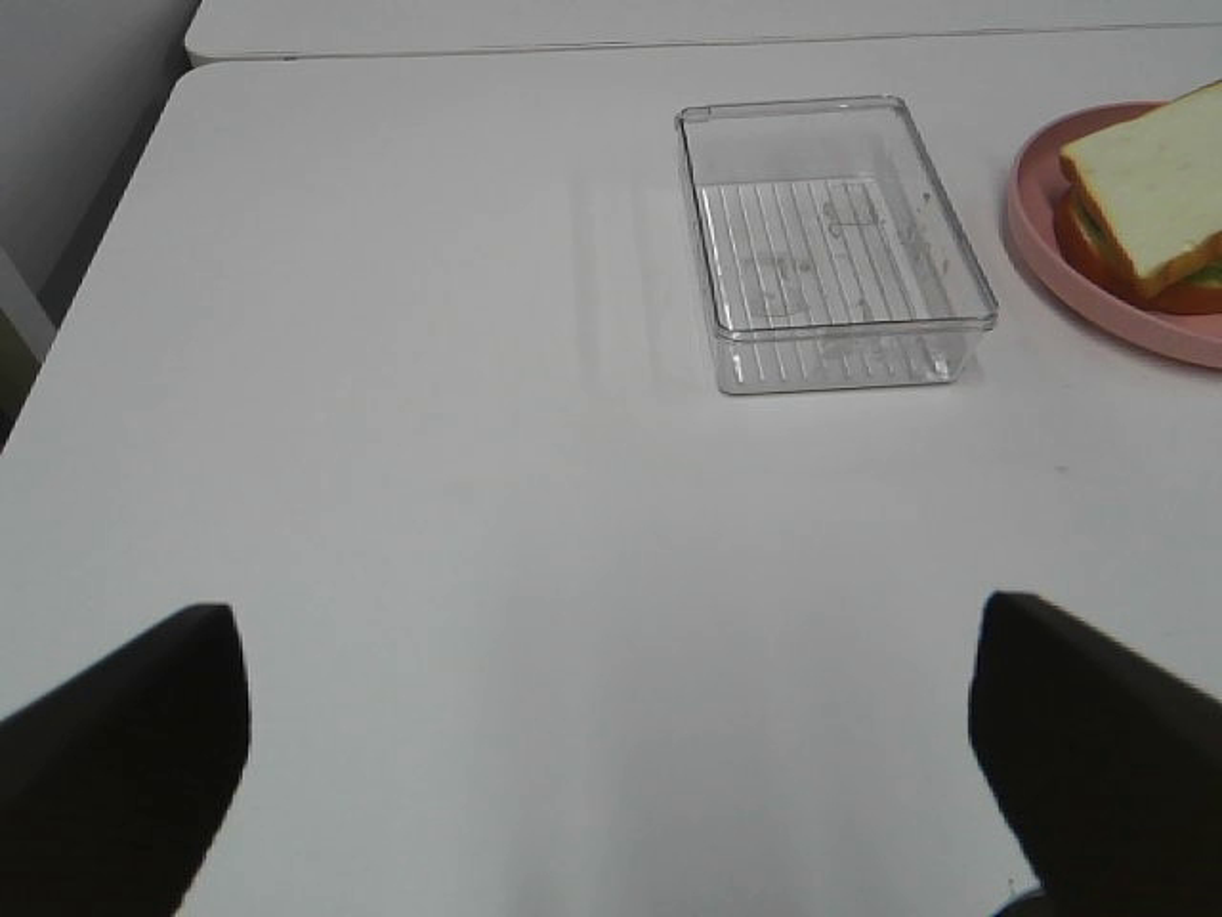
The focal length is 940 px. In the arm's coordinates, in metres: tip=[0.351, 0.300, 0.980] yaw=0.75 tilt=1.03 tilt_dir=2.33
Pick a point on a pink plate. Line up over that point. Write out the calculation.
Pink plate: at (1190, 339)
Going straight down, the gripper lands: below the picture
Offset right in the picture ≈ 0.286 m
Offset up in the picture ≈ 0.267 m
Picture right, in the arm's axes = (cos(yaw), sin(yaw)) = (cos(0.75), sin(0.75)) = (0.732, 0.682)
Picture up, in the arm's axes = (-sin(yaw), cos(yaw)) = (-0.682, 0.732)
Move = offset right * picture right + offset up * picture up = 0.286 * (0.732, 0.682) + 0.267 * (-0.682, 0.732) = (0.027, 0.390) m
Goal = tip + move = (0.351, 0.300) + (0.027, 0.390) = (0.378, 0.690) m
Distance to move = sqrt(0.027^2 + 0.390^2) = 0.391 m
Lined up to begin with (within 0.02 m)? 0.391 >= 0.02, so no
